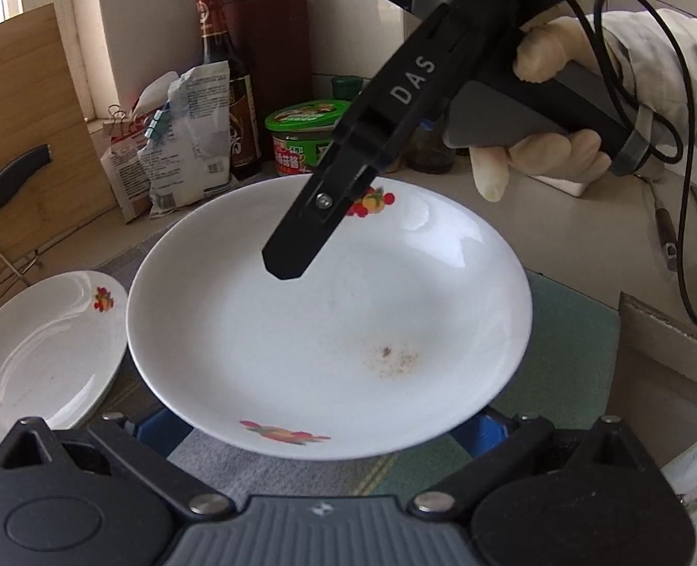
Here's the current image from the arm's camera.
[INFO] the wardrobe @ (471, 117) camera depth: not in this picture
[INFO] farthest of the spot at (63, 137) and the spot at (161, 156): the spot at (161, 156)
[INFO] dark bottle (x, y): (242, 117)
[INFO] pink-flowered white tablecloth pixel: not visible
